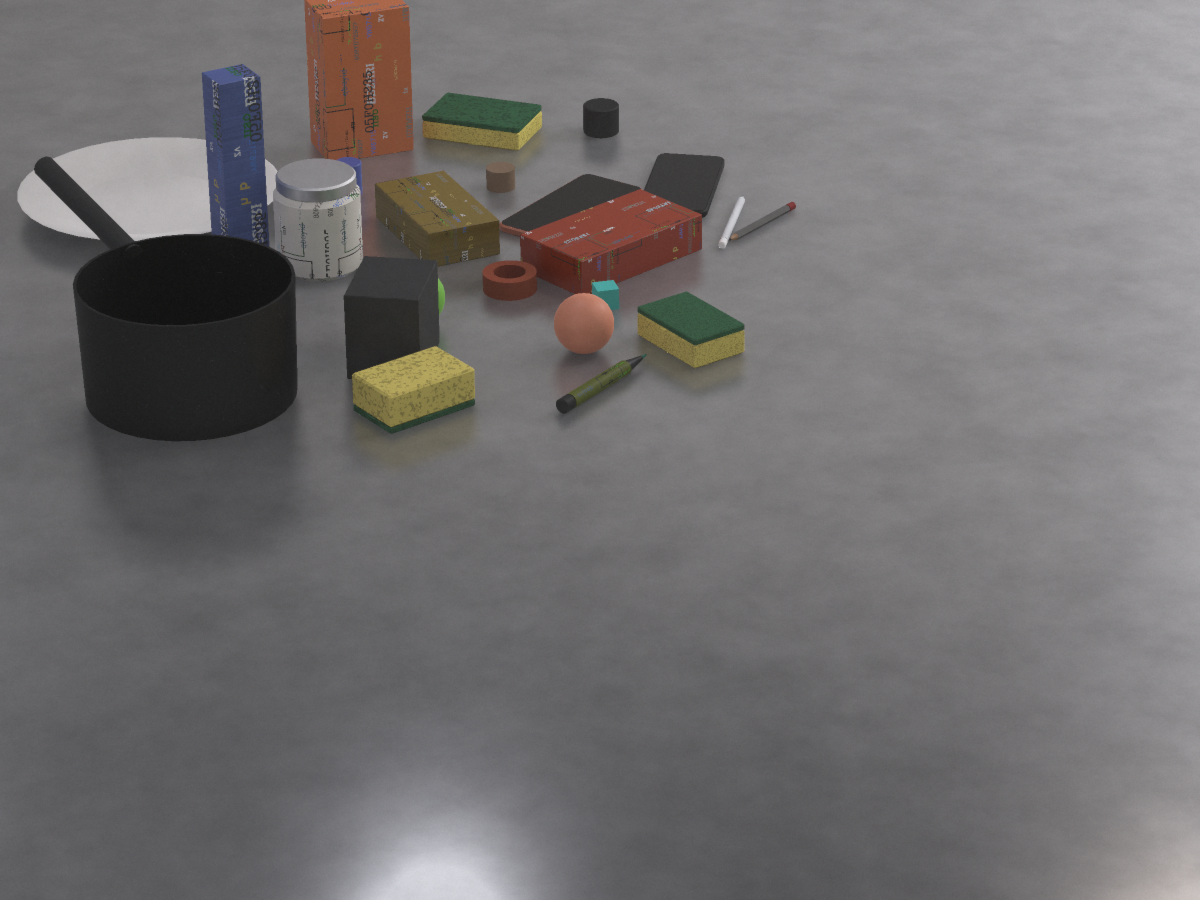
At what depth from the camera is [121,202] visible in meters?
3.601

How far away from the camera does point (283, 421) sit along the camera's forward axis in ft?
10.399

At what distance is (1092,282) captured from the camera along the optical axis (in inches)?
134.85

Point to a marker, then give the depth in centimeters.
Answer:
[597, 384], 320.6 centimeters

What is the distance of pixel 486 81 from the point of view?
390.6cm

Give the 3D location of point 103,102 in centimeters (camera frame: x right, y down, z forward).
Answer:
(-54.6, -38.2, 385.6)

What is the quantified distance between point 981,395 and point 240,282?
694 millimetres

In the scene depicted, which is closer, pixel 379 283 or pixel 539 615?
pixel 539 615

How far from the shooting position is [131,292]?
10.686 ft

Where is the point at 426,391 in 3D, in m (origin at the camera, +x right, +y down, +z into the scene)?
(-0.156, -0.053, 3.152)

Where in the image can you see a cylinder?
(500, 177)

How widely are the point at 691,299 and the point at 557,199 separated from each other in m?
0.319

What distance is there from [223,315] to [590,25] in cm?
92.0

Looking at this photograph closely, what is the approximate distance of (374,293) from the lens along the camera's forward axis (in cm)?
320.9

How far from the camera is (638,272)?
3445 millimetres

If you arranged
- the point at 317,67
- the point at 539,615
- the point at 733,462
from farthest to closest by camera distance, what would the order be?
the point at 317,67 > the point at 733,462 > the point at 539,615

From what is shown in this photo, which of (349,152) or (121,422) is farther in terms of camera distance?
(349,152)

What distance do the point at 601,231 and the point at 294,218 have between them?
301 mm

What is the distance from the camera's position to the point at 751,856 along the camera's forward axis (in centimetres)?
254.9
